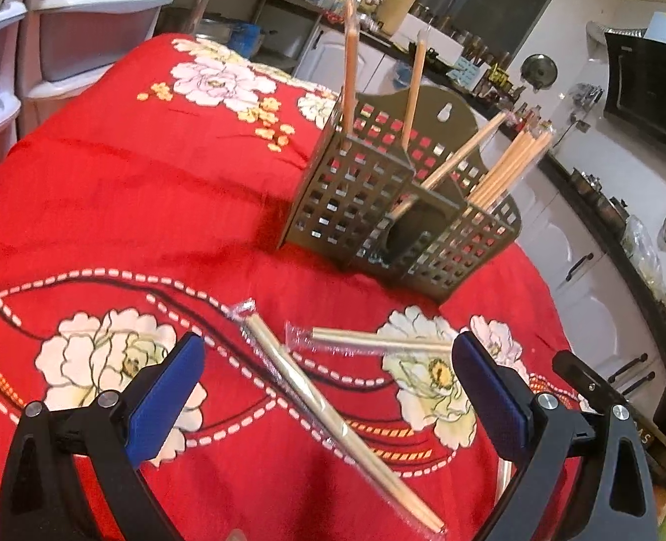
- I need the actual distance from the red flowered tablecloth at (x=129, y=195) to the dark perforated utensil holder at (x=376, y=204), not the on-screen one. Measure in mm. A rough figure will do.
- About 188 mm, straight-line.
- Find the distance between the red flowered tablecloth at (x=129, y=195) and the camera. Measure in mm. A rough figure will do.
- Around 191 mm.
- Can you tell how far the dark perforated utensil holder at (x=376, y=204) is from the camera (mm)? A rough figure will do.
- That's 215 mm.
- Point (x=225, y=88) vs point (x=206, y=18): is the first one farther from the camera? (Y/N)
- N
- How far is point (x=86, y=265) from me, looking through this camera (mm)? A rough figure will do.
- It's 144 mm away.
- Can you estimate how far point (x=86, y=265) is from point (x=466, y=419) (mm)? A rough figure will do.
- Around 295 mm.
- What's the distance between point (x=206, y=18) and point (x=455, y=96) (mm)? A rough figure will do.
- Estimated: 745 mm.
